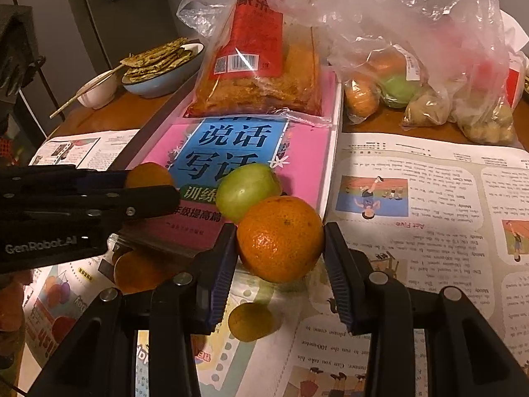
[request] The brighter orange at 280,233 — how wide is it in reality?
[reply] Maybe 3.8 cm.
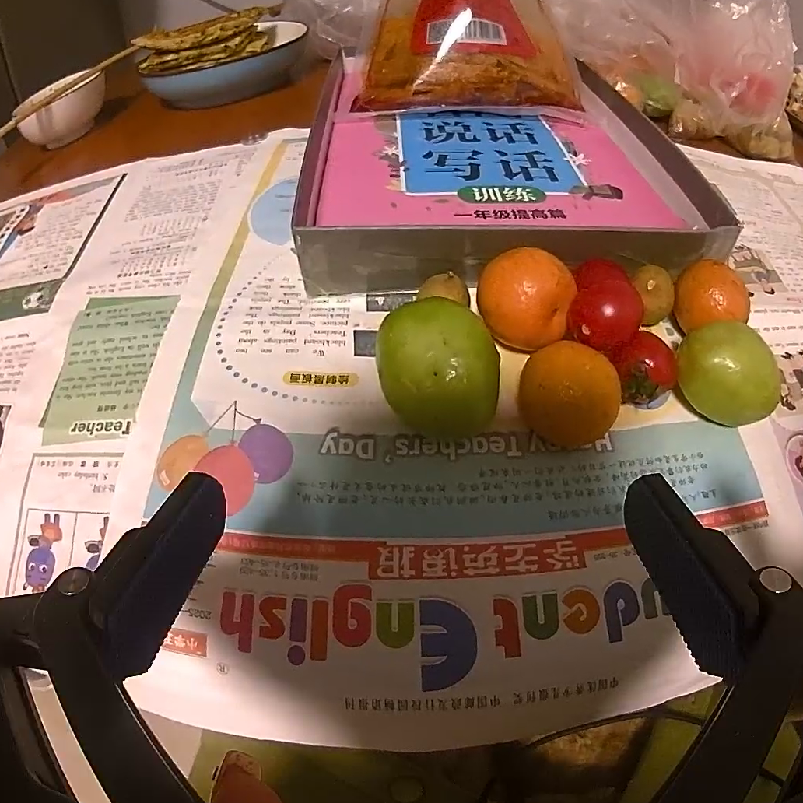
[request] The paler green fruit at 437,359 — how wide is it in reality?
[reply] Maybe 4.2 cm.
